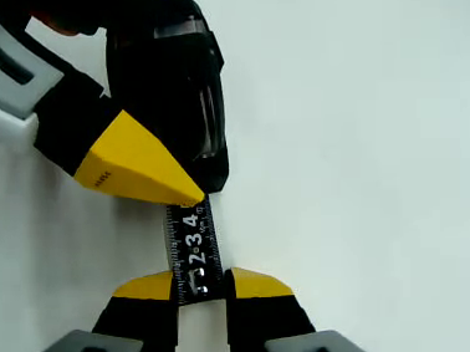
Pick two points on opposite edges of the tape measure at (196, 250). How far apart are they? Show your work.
True span ≈ 2.2 cm
Opposite edges: (169, 255), (216, 247)
Apparent span = √((216 − 169)² + (255 − 247)²) = 48 px
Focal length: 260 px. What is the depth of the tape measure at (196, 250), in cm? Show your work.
Depth = focal length × true span ÷ apparent span = 260 × 2.2 ÷ 48 = 11.9 cm
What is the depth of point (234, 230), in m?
0.135
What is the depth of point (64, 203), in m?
0.146
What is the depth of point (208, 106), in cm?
9.6
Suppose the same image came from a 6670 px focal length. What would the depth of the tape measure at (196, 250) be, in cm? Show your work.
Depth = focal length × true span ÷ apparent span = 6670 × 2.2 ÷ 48 = 305.7 cm
